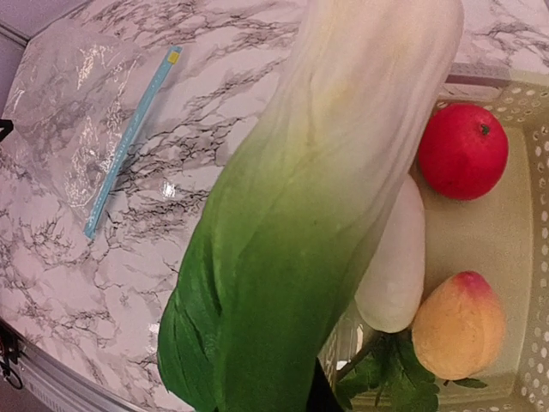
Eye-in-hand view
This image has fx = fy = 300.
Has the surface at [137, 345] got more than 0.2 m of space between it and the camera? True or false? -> True.
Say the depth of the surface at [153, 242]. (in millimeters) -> 314
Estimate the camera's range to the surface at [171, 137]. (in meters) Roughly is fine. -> 0.33
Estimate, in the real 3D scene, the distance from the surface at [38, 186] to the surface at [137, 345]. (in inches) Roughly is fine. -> 13
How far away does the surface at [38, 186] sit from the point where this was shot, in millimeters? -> 409
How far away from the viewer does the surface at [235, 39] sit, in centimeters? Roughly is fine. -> 32
